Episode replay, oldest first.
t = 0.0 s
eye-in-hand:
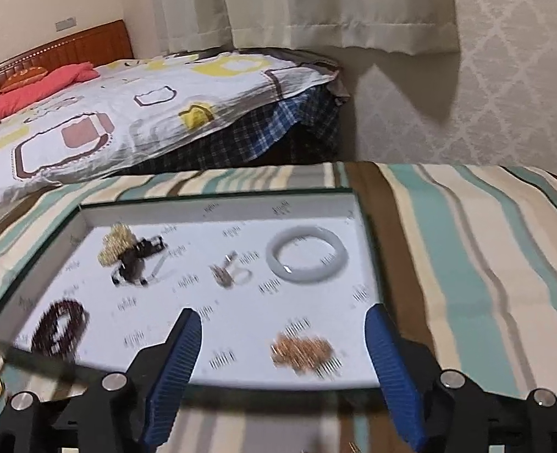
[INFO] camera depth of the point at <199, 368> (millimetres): 213
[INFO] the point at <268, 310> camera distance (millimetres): 253
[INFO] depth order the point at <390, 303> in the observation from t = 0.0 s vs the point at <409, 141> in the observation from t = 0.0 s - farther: point at <409, 141> in the observation from t = 0.0 s
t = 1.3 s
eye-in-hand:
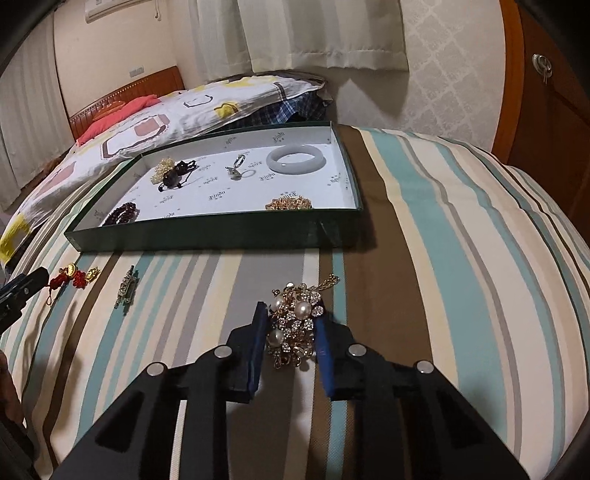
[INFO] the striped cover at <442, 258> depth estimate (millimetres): 141
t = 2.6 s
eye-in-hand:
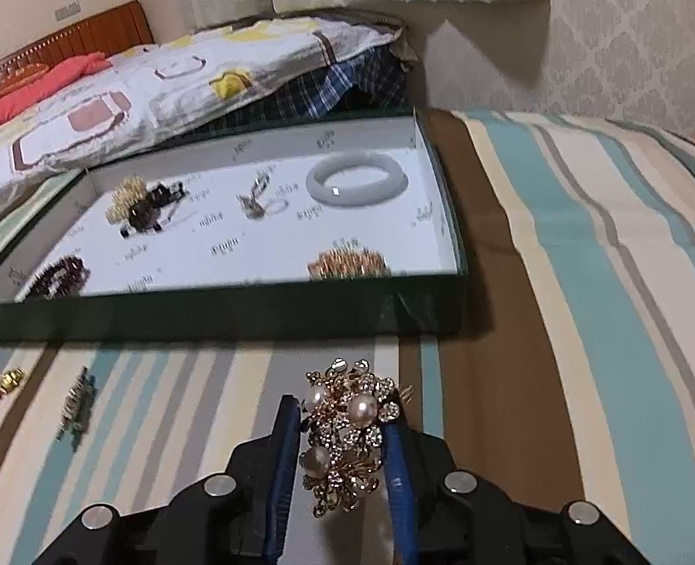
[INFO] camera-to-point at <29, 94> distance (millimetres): 1447
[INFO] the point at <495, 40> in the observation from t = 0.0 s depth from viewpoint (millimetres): 541
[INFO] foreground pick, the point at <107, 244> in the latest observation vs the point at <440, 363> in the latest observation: point at <440, 363> in the latest observation
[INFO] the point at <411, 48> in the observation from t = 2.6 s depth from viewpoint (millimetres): 896
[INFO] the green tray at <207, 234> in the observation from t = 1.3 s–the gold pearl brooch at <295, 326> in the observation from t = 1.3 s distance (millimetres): 94
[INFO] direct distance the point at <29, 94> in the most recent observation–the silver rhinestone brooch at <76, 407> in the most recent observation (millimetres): 2219
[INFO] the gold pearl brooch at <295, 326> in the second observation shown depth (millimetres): 109
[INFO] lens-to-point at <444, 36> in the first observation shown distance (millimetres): 603
